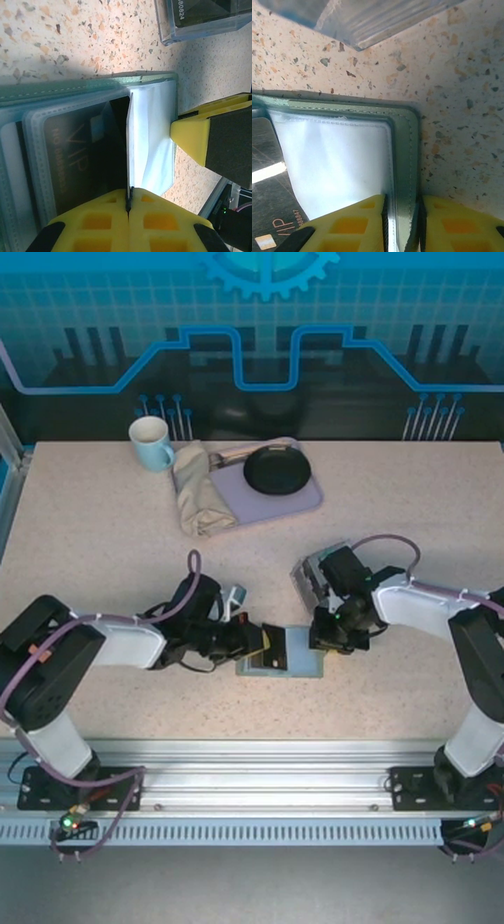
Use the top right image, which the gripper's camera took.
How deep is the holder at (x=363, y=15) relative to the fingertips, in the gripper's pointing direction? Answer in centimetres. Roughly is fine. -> 1 cm.
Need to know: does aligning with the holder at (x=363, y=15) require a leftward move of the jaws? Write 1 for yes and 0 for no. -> 1
